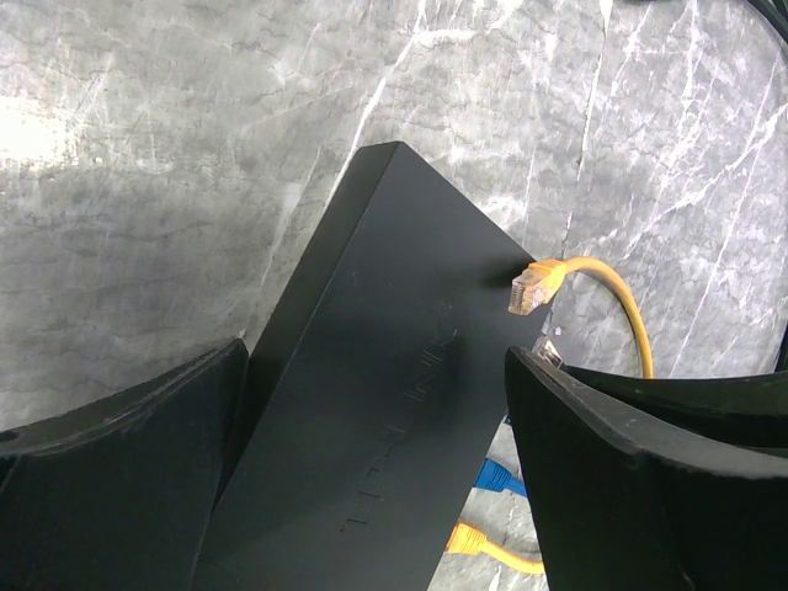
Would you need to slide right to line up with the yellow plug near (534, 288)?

yes

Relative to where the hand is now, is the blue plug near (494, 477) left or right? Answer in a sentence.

With the gripper as reference, the blue plug near (494, 477) sits to the right.

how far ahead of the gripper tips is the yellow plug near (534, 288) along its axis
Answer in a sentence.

To be level with the yellow plug near (534, 288), the gripper must still advance 2.3 centimetres.

